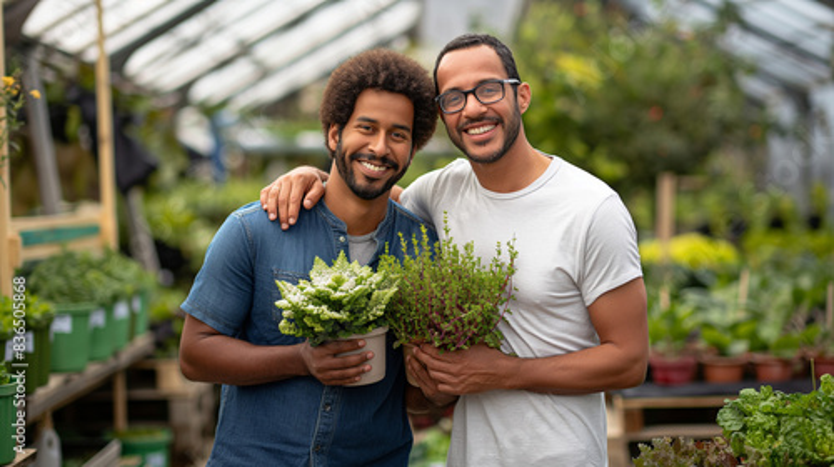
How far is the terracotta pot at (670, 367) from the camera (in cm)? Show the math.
Edges: (649, 366), (697, 369)
True span ≈ 25.2 cm
Span in pixels = √((697 − 649)² + (369 − 366)²) = 48 px
Focal length ≈ 750 px
Distance from the camera = focal length × true span / span in pixels = 750 × 25.2 / 48 = 393.8 cm
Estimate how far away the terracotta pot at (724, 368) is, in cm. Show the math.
Edges: (701, 362), (746, 362)
True span ≈ 24.2 cm
Span in pixels = 746 − 701 = 45 px
Distance from the camera = focal length × true span / span in pixels = 750 × 24.2 / 45 = 403.3 cm
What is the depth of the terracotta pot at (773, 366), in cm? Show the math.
Edges: (753, 367), (794, 367)
True span ≈ 21.2 cm
Span in pixels = 794 − 753 = 41 px
Distance from the camera = focal length × true span / span in pixels = 750 × 21.2 / 41 = 387.8 cm
